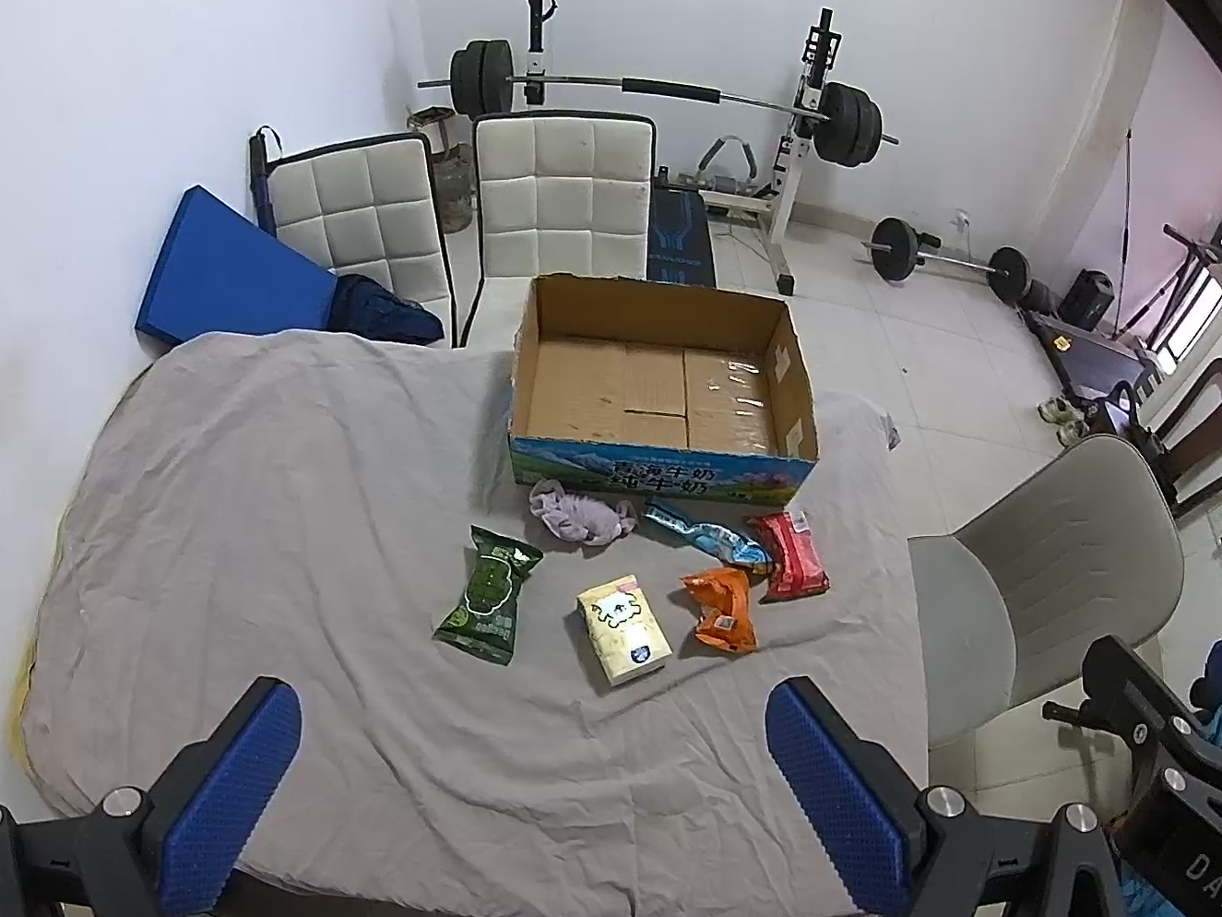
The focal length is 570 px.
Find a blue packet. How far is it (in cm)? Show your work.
Pixel: (707, 538)
Edge pixels: (646, 508), (770, 566)
Span in pixels = √((770 − 646)² + (566 − 508)²) = 137 px
Physical span ≈ 14.8 cm
Distance from the camera = focal length × physical span / span in pixels = 570 × 14.8 / 137 = 61.6 cm
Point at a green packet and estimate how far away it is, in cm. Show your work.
Pixel: (489, 593)
Edge pixels: (470, 654), (511, 538)
Span in pixels = √((511 − 470)² + (654 − 538)²) = 123 px
Physical span ≈ 12.0 cm
Distance from the camera = focal length × physical span / span in pixels = 570 × 12.0 / 123 = 55.6 cm
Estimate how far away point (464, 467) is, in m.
0.64
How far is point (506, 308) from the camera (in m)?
1.20
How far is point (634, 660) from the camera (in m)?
0.50
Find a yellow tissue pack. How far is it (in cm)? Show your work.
Pixel: (623, 634)
Edge pixels: (602, 585), (643, 673)
Span in pixels = √((643 − 602)² + (673 − 585)²) = 97 px
Physical span ≈ 9.3 cm
Distance from the camera = focal length × physical span / span in pixels = 570 × 9.3 / 97 = 54.6 cm
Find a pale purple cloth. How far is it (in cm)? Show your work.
Pixel: (582, 516)
Edge pixels: (529, 503), (630, 533)
Span in pixels = √((630 − 529)² + (533 − 503)²) = 105 px
Physical span ≈ 11.0 cm
Distance from the camera = focal length × physical span / span in pixels = 570 × 11.0 / 105 = 59.7 cm
